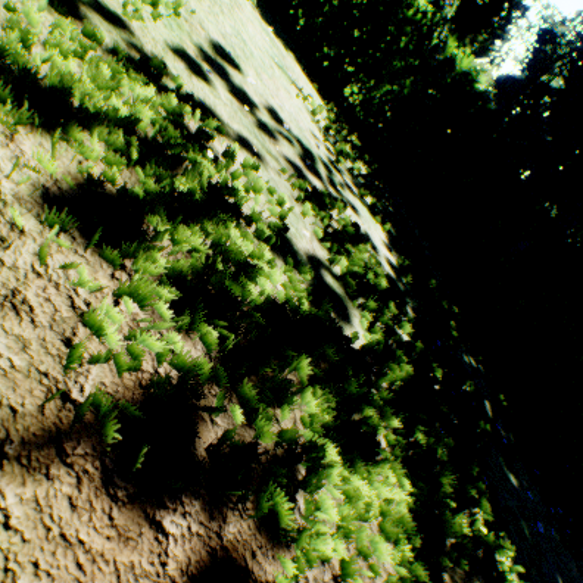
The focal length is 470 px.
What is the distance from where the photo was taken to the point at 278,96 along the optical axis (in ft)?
18.7

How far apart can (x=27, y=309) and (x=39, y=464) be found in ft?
1.61

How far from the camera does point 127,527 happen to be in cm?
124

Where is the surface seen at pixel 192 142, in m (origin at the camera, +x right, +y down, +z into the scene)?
(-0.60, -0.87, 2.83)

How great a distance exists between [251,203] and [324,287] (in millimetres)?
742

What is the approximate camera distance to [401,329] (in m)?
4.63

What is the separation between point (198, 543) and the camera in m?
1.41

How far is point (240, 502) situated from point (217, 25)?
4993 millimetres

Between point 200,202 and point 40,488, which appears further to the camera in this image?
point 200,202

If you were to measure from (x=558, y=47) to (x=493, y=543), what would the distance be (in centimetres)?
6819

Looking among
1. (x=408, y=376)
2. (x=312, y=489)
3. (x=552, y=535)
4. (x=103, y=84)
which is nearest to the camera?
(x=312, y=489)

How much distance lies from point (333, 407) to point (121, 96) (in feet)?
6.45

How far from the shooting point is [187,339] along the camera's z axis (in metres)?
1.90

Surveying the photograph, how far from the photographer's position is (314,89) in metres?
8.51

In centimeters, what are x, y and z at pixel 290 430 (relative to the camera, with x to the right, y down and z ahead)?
(-1, 60, 200)

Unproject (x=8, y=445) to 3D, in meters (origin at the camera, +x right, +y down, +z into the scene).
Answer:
(-0.72, 0.39, 1.07)

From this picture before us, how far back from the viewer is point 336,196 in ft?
17.8

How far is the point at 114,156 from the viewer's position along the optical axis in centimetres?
223

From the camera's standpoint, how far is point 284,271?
9.73 ft

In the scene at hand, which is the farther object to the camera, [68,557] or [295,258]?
[295,258]

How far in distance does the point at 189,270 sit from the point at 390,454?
165cm

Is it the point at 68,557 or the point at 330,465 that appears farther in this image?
the point at 330,465

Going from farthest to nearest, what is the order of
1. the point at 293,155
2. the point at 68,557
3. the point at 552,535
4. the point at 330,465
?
the point at 552,535 > the point at 293,155 > the point at 330,465 > the point at 68,557
